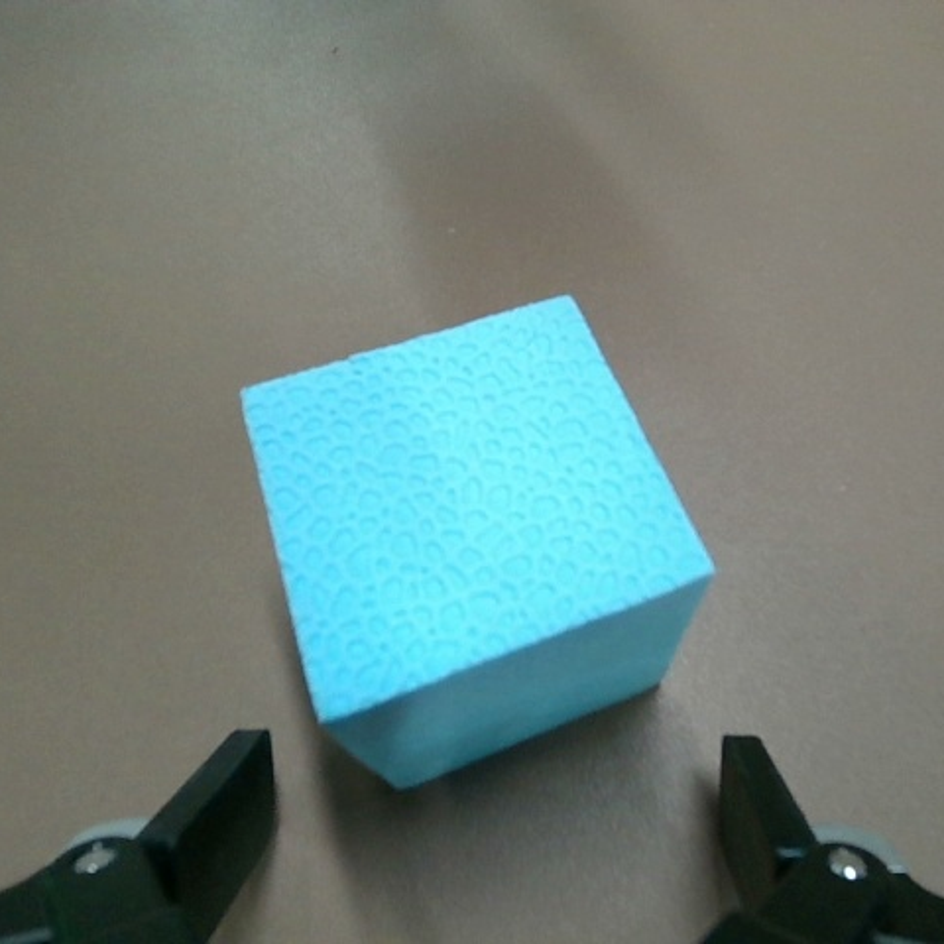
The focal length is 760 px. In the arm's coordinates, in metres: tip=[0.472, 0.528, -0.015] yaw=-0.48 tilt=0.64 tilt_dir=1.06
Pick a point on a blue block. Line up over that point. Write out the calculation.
Blue block: at (498, 571)
Spot straight below the gripper: (503, 752)
Error right in the image ≈ 0.002 m
Error up in the image ≈ 0.013 m
Image right, in the arm's axes = (cos(yaw), sin(yaw)) = (cos(-0.48), sin(-0.48)) = (0.887, -0.462)
Image up, in the arm's axes = (-sin(yaw), cos(yaw)) = (0.462, 0.887)
Move = error right * image right + error up * image up = 0.002 * (0.887, -0.462) + 0.013 * (0.462, 0.887) = (0.008, 0.011) m
Goal = tip + move = (0.472, 0.528) + (0.008, 0.011) = (0.480, 0.539) m
Length of the move = sqrt(0.008^2 + 0.011^2) = 0.014 m
Lined up before the move (within 0.02 m)? 0.014 < 0.02, so yes
